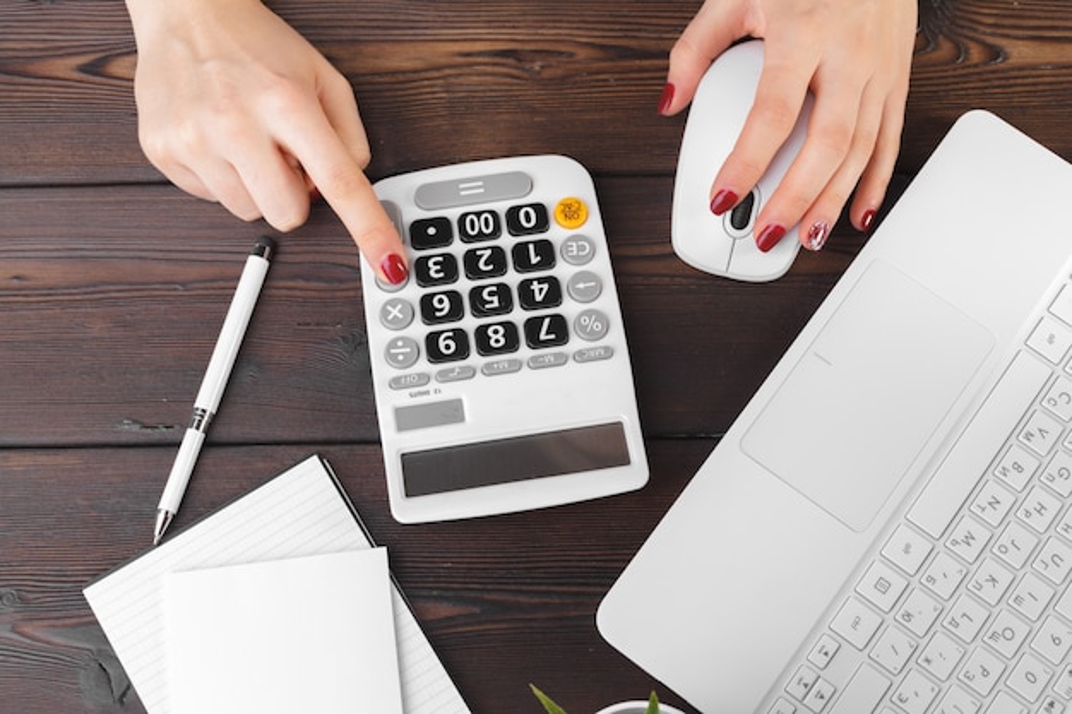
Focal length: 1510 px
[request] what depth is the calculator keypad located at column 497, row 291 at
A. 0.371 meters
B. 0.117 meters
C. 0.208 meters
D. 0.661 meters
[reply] D
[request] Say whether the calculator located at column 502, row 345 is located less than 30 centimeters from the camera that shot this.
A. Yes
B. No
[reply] B
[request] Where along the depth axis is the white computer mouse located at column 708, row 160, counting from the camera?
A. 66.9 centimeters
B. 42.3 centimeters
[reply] A
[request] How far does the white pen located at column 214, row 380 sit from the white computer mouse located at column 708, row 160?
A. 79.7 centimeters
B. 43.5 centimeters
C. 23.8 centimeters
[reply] C
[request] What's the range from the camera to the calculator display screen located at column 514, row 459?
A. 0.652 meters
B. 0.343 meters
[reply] A
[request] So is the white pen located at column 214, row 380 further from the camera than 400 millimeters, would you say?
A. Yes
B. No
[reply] A
